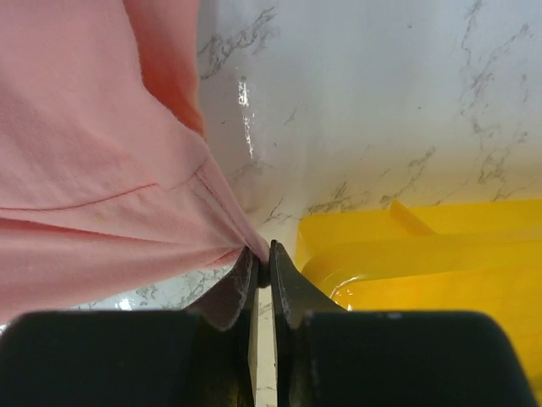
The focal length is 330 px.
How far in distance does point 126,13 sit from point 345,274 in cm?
12.5

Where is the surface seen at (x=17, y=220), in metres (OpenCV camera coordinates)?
(-0.111, 0.007, 0.144)

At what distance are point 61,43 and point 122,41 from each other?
22 mm

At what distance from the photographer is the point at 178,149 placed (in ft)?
0.471

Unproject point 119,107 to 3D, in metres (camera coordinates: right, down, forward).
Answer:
(-0.060, -0.039, 0.132)

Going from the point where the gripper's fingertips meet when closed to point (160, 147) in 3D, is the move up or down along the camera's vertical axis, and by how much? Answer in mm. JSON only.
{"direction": "up", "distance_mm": 45}

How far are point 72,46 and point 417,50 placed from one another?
14.6 cm

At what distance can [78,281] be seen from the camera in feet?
0.522

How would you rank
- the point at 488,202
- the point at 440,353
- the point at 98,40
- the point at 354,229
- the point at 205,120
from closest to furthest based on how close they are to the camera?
the point at 440,353 < the point at 98,40 < the point at 205,120 < the point at 354,229 < the point at 488,202

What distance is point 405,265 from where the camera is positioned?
5.03 inches

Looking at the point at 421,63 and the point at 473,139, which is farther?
the point at 473,139

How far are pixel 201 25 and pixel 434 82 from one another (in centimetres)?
11.3

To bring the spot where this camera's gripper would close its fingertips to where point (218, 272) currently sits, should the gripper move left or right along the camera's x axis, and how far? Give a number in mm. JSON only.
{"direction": "left", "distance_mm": 27}

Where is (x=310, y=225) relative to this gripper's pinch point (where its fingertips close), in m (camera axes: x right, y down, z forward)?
(0.023, -0.009, 0.024)

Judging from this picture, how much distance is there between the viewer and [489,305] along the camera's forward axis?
0.246 m

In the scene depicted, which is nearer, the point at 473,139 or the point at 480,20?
the point at 480,20

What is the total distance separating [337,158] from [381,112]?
0.031 metres

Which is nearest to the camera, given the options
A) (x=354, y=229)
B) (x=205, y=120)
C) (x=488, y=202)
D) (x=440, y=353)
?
(x=440, y=353)

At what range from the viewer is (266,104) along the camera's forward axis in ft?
0.492

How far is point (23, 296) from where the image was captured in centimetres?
15.8

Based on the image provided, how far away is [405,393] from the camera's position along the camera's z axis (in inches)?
1.14

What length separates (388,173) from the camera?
18.0cm

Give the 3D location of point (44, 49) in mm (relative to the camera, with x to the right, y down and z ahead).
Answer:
(-82, -57, 120)

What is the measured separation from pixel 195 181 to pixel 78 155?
0.049 metres

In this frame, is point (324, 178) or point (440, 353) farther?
point (324, 178)

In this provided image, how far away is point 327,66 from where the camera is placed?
0.486ft

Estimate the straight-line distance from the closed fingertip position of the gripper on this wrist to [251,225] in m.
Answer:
0.018
